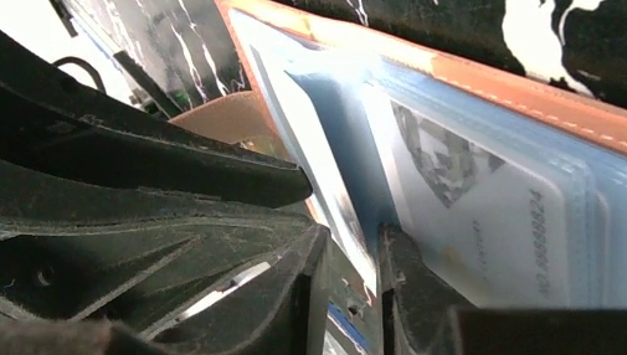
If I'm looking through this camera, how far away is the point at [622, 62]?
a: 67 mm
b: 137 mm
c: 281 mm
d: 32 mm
a: 67 mm
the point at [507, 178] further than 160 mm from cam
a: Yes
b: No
b: No
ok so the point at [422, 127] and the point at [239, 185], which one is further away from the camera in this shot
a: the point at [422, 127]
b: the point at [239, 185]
b: the point at [239, 185]
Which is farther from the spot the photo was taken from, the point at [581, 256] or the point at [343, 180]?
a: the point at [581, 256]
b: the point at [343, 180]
b: the point at [343, 180]
